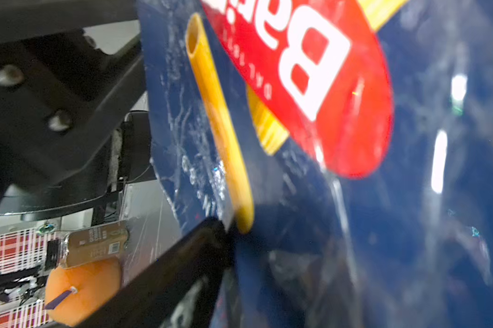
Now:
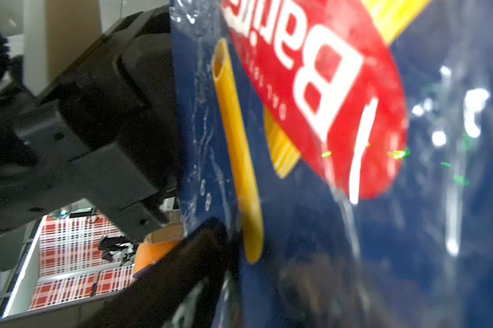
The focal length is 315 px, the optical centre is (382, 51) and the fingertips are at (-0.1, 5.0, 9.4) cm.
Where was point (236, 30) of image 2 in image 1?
[211, 6]
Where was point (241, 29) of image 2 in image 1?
[217, 5]
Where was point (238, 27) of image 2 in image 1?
[213, 2]
